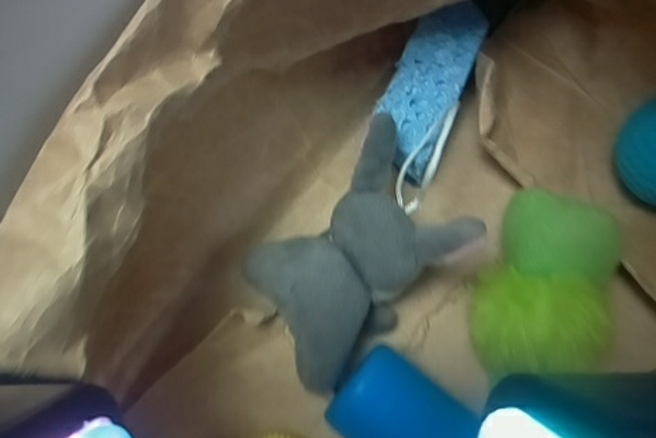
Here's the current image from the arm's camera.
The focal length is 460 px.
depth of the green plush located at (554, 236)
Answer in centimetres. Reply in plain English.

The green plush located at (554, 236) sits 14.5 centimetres from the camera.

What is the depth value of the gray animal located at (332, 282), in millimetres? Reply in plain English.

The camera sees the gray animal located at (332, 282) at a depth of 152 millimetres.

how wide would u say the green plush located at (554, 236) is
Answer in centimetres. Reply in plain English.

Edge to edge, the green plush located at (554, 236) spans 3.6 centimetres.

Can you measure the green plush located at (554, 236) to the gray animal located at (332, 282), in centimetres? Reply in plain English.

The segment joining the green plush located at (554, 236) and the gray animal located at (332, 282) has a length of 7.2 centimetres.

